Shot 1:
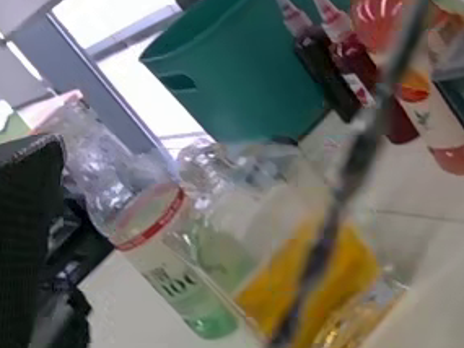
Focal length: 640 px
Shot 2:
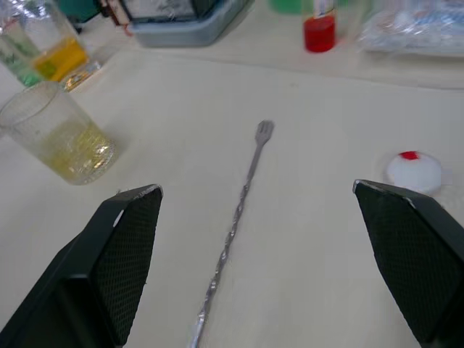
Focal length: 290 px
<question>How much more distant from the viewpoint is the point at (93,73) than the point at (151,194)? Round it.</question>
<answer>39 centimetres</answer>
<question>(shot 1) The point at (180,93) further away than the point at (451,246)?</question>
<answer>yes</answer>
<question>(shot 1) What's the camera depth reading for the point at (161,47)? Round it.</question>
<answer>72 centimetres</answer>
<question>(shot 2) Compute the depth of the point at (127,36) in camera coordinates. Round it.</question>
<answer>55 centimetres</answer>
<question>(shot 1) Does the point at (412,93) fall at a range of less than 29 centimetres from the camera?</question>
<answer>no</answer>
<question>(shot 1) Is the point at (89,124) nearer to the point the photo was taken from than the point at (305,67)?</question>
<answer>yes</answer>
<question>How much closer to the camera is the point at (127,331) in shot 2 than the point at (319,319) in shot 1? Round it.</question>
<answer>30 centimetres</answer>
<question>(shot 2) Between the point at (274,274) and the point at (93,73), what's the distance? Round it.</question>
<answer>46 centimetres</answer>
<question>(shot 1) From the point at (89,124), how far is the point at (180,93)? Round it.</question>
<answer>26 centimetres</answer>
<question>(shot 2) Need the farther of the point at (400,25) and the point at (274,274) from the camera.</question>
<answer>the point at (400,25)</answer>
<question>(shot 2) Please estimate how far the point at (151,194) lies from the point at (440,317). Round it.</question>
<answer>8 centimetres</answer>
